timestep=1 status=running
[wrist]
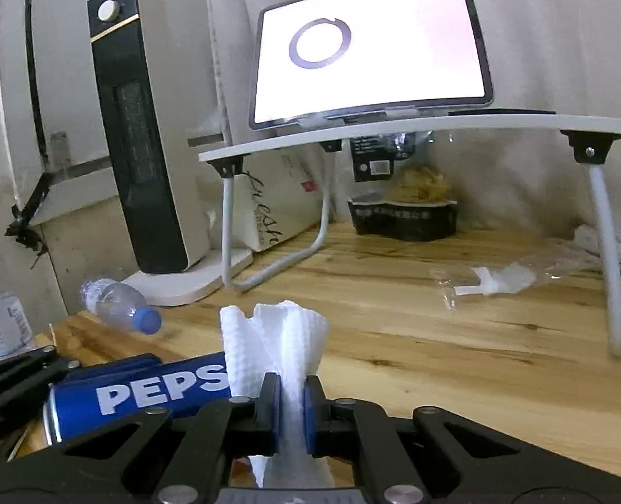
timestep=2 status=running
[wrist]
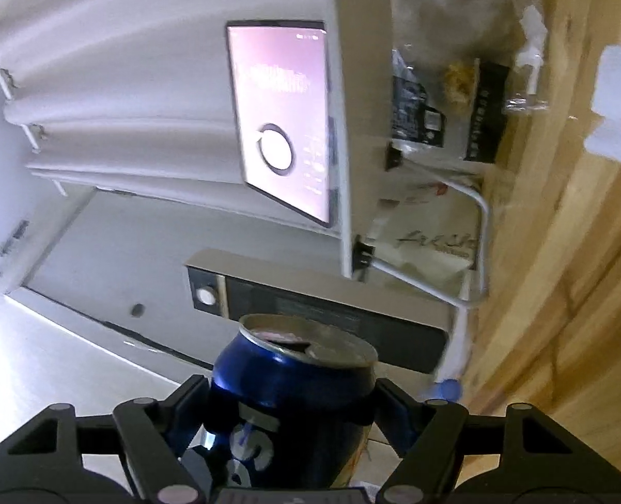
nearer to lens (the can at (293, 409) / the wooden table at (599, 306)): The can
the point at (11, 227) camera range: 116.1 cm
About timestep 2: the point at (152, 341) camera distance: 89.5 cm
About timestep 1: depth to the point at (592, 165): 22.5 cm
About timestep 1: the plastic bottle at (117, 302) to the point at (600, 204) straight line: 53.6 cm
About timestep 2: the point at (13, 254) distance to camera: 117.1 cm
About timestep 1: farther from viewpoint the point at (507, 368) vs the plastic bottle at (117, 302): The plastic bottle at (117, 302)
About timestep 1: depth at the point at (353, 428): 8.1 cm
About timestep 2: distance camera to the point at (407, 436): 9.6 cm
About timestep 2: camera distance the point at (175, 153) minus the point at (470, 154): 32.0 cm
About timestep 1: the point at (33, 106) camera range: 53.5 cm
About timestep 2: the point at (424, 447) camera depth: 6.9 cm
